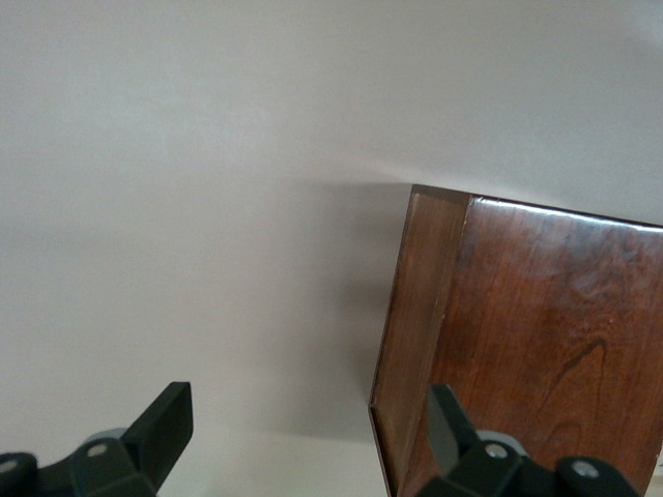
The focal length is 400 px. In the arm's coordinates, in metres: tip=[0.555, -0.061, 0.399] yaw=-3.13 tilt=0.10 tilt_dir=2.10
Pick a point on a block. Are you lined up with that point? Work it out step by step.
Block: pixel (525, 305)
Spot straight below the gripper: (313, 248)
Gap right in the image ~ 0.194 m
Gap up in the image ~ -0.023 m
Image right, in the arm's axes = (cos(yaw), sin(yaw)) = (cos(-3.13), sin(-3.13)) = (-1.000, -0.012)
Image up, in the arm's axes = (-sin(yaw), cos(yaw)) = (0.012, -1.000)
Move = gap right * image right + gap up * image up = 0.194 * (-1.000, -0.012) + (-0.023) * (0.012, -1.000) = (-0.194, 0.021) m
New position = tip + move = (0.555, -0.061) + (-0.194, 0.021) = (0.361, -0.040) m
Length of the move = sqrt((-0.194)**2 + 0.021**2) = 0.195 m
Lined up (within 0.02 m)? 0.195 >= 0.02, so no
